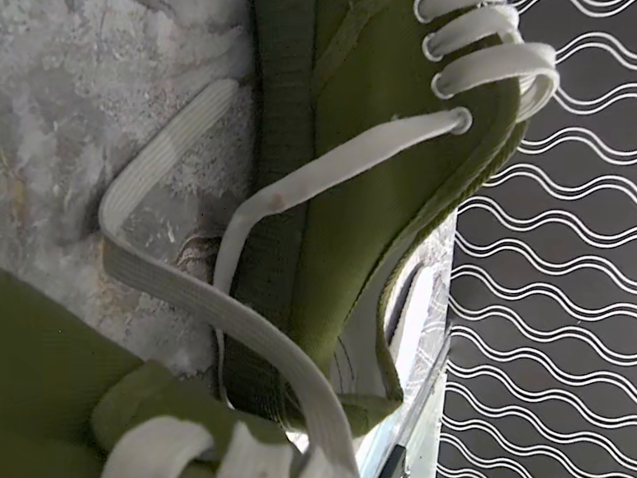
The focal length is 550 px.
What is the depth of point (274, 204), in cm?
19.0
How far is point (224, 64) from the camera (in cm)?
19.8
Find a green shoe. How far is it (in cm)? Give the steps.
Pixel: (389, 39)
Edges: (262, 103), (522, 129)
Size in the image = sqrt((522 - 262)**2 + (129 - 103)**2) = 261 px
Real size ~ 8.7 cm
Distance from the camera = focal length * real size / size in the image = 550 * 8.7 / 261 = 18.3 cm
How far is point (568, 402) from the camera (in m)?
0.676
